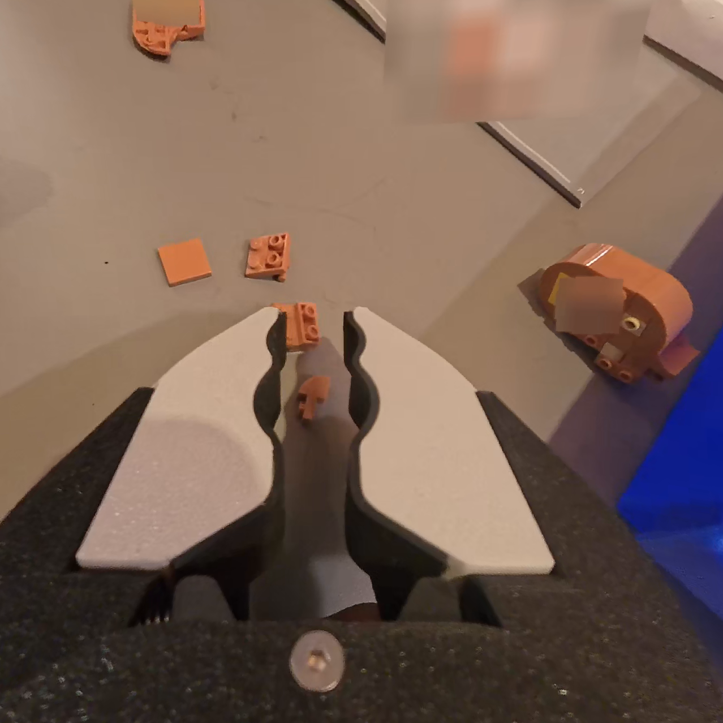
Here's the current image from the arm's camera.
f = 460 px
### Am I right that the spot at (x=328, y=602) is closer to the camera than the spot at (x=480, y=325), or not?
yes

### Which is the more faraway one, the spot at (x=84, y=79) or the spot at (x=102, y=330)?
spot at (x=84, y=79)

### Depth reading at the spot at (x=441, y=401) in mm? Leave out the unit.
94

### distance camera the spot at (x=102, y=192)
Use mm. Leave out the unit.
166

